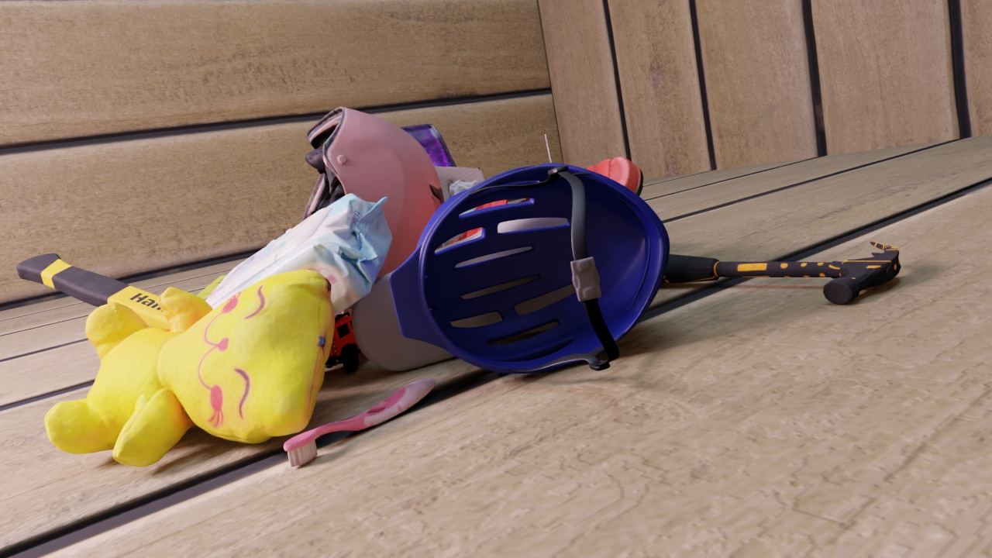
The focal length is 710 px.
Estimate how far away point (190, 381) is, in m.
0.454
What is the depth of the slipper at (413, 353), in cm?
64.1
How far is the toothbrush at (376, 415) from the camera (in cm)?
46.7
